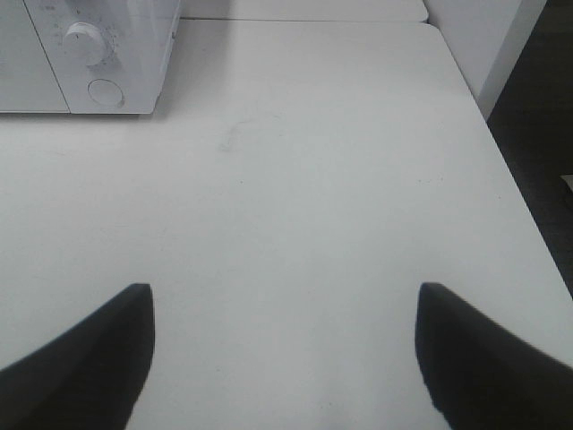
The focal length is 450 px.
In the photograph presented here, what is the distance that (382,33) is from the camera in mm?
676

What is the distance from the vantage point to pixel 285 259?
415 mm

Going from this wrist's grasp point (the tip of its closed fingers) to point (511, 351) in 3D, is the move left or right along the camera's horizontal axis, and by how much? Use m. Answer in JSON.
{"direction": "right", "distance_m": 0.042}

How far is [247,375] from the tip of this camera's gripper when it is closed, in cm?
25.2

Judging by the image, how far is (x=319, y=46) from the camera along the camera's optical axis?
64.8 centimetres

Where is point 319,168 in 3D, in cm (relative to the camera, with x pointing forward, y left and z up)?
(49.1, -3.5, 3.2)

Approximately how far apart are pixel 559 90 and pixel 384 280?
1739mm

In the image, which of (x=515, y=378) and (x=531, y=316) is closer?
(x=515, y=378)

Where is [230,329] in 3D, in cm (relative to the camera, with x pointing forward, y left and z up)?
(37.1, 4.7, -10.9)

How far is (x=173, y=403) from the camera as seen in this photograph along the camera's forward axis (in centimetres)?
33.4

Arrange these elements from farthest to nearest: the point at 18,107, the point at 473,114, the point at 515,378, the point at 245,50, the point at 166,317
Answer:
the point at 245,50, the point at 473,114, the point at 18,107, the point at 166,317, the point at 515,378

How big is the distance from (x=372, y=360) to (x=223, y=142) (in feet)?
0.93

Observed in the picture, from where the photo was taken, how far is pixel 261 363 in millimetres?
353

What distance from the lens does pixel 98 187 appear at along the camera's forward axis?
0.46 meters

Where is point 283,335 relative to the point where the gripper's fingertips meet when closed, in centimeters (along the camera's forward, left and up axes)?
(24.8, 0.3, -8.2)

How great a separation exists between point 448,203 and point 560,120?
146.5cm

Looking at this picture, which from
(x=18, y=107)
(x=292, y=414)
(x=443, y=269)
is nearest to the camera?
(x=292, y=414)

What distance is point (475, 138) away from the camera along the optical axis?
1.747 ft

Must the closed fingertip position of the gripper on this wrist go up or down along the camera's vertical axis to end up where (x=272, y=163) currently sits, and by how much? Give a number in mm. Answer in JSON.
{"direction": "up", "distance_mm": 69}

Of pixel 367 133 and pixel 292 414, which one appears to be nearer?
pixel 292 414

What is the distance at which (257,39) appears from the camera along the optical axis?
0.65 meters

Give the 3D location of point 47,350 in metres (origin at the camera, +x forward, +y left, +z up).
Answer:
(0.082, 0.044, -0.028)

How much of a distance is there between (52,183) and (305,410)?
1.103 ft

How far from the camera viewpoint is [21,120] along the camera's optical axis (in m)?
0.52

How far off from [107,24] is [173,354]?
30.9 centimetres

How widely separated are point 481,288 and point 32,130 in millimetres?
502

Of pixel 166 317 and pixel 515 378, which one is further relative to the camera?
pixel 166 317
